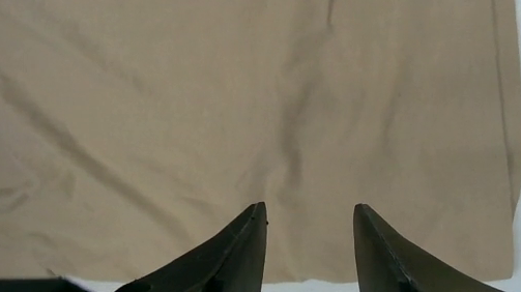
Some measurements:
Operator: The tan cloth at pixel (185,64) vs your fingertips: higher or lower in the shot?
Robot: higher
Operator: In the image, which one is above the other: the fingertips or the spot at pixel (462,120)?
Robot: the spot at pixel (462,120)
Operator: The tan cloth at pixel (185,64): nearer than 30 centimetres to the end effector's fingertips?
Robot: yes
